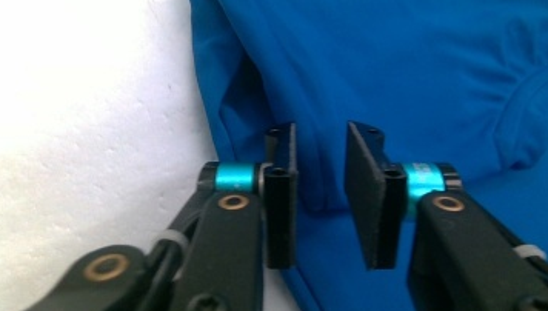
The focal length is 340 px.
> How far is it from the folded blue cloth at [430, 42] over to the surface at [43, 177] (cm)? Leave out the unit.
16.4
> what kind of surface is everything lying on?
a plain white surface
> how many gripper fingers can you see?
two
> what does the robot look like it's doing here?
It seems to be reaching in to grasp or fold a piece of blue fabric.
> The surface at [505, 165] is how far from the camera (cm)? Leave out the unit.
14.5
